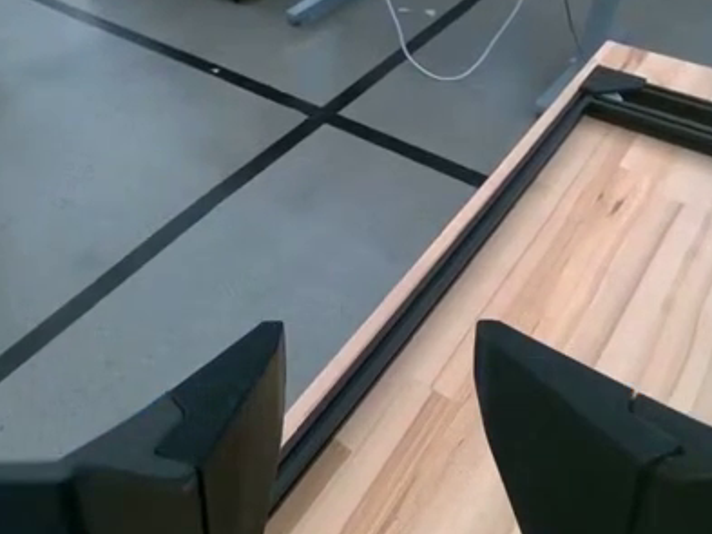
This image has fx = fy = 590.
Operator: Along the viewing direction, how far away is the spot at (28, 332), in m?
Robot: 1.514 meters
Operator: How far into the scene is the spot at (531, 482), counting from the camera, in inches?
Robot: 3.3 inches
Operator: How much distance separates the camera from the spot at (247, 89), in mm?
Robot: 2283 millimeters
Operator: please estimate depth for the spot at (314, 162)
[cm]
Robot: 197.3 centimeters
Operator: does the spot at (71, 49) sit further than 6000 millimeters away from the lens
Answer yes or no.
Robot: No
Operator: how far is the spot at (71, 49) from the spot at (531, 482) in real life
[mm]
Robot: 2908 millimeters
